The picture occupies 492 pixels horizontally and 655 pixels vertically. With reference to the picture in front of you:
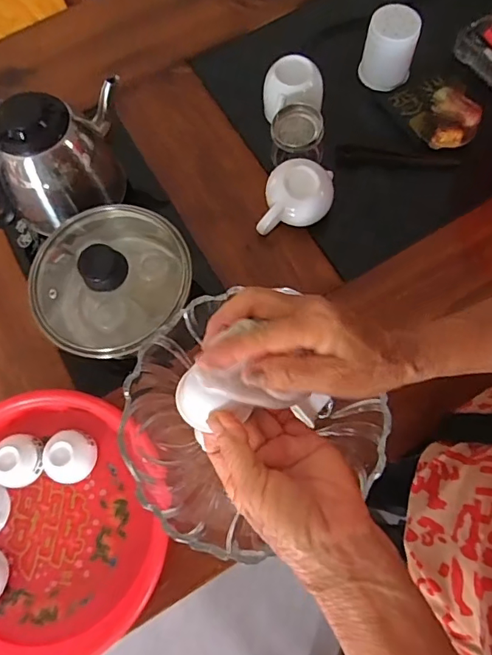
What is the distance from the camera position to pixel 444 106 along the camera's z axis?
0.594 m

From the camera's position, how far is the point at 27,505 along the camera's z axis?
523 millimetres

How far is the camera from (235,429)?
12.00 inches

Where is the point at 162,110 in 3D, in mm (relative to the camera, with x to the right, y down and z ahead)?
(-112, -296, 648)

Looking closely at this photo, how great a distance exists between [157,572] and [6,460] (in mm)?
190

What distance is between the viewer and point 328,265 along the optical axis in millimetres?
566

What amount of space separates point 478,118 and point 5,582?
74.5 cm

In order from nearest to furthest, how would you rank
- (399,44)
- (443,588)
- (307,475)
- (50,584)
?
1. (307,475)
2. (443,588)
3. (50,584)
4. (399,44)

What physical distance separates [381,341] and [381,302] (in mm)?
278

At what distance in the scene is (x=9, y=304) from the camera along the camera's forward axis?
0.580 m

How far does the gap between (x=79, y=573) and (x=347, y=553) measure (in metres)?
0.336

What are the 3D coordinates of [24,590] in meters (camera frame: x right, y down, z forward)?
(-0.217, 0.255, 0.498)

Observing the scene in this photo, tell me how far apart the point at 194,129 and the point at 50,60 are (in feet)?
0.801

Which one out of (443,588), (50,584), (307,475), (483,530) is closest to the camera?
(307,475)

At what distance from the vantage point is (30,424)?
54.4 cm

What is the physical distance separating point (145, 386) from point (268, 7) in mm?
589

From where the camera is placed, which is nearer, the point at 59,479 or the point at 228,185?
the point at 59,479

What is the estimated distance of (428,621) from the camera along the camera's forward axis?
268 millimetres

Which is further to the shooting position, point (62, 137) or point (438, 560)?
point (62, 137)

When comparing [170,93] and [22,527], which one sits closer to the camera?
[22,527]

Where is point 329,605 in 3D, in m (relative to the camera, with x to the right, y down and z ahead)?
(0.046, 0.151, 0.275)

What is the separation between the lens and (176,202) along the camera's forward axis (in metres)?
0.616

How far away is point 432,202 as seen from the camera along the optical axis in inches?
24.23
